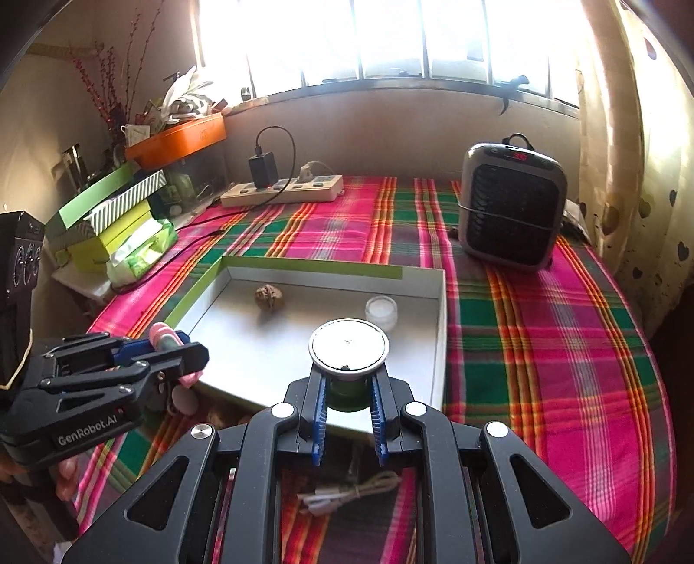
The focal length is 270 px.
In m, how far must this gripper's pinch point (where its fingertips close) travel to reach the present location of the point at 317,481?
0.08

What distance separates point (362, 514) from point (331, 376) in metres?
0.10

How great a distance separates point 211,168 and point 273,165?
23.5 cm

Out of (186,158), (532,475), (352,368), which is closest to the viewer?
(532,475)

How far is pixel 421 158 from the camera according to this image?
50.4 cm

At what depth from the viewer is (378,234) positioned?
0.34m

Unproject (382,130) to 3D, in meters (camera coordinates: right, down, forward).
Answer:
(0.079, -0.341, 0.492)

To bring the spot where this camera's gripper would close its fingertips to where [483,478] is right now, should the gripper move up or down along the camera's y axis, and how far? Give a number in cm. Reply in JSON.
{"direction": "down", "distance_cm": 1.7}

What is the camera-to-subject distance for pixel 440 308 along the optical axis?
20.8 centimetres

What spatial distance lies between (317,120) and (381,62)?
0.667 ft

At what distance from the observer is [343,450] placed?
13.6 cm

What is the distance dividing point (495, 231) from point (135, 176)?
2.389ft

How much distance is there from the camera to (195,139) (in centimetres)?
46.2

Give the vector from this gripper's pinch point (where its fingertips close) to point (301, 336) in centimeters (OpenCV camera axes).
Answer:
(-3.9, 0.3, 9.9)

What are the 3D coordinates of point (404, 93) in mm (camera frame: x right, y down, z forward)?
(122, -404, 429)

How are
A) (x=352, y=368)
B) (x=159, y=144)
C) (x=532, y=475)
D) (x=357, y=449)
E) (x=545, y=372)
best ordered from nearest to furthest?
(x=532, y=475)
(x=352, y=368)
(x=357, y=449)
(x=545, y=372)
(x=159, y=144)

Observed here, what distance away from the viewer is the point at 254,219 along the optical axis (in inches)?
17.10

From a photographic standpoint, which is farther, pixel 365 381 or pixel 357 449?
pixel 357 449

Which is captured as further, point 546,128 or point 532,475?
point 546,128

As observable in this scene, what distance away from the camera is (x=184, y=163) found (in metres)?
0.48

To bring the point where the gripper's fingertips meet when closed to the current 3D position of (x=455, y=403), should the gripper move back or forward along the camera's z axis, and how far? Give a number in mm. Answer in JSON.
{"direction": "forward", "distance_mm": 38}

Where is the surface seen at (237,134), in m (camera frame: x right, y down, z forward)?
(-0.280, -0.406, 0.567)

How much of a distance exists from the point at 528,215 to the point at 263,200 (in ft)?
1.45

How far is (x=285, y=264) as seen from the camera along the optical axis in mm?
264

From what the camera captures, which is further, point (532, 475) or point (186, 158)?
point (186, 158)

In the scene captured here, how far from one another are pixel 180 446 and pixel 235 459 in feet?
0.06

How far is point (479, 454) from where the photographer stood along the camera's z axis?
61mm
